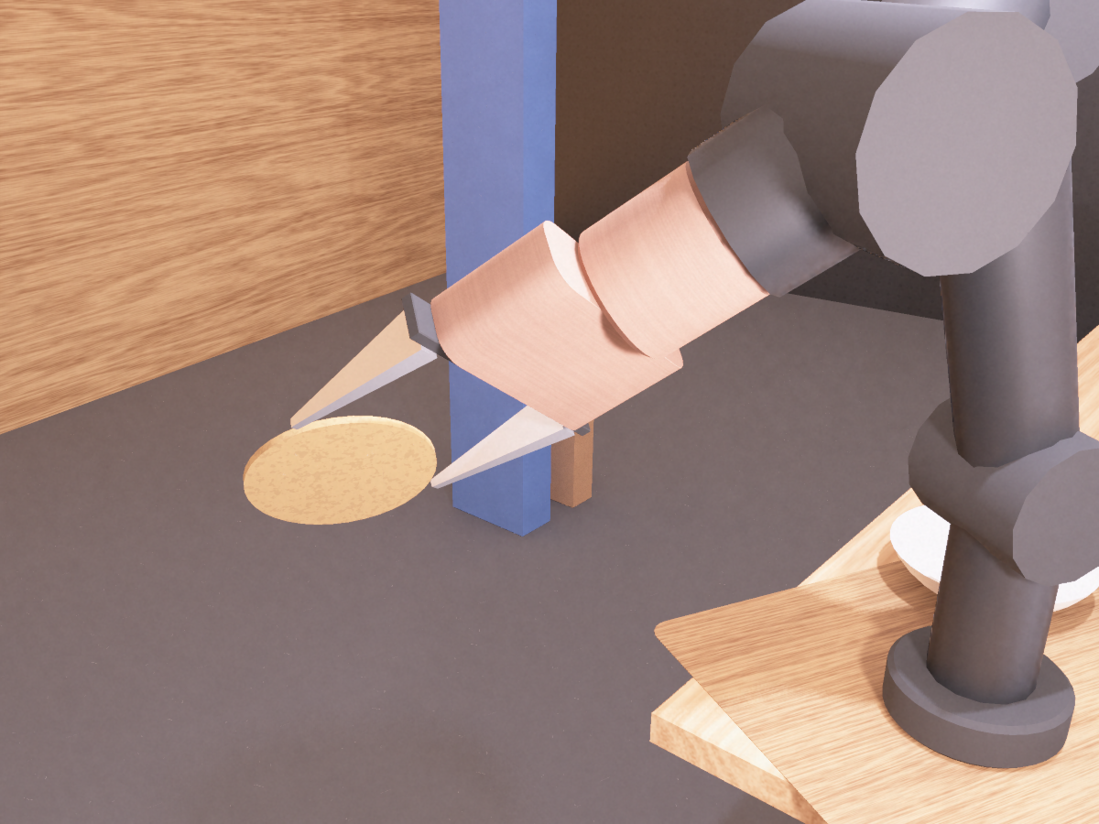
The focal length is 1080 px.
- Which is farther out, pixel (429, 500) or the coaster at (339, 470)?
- pixel (429, 500)
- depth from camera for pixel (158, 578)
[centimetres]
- ~226.2 cm
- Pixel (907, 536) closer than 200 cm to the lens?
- yep
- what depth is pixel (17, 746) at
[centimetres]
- ~178.1 cm
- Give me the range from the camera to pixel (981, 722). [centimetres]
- ~70.4 cm
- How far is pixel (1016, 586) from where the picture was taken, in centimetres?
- ~68.6 cm
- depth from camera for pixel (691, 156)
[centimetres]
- ~44.1 cm
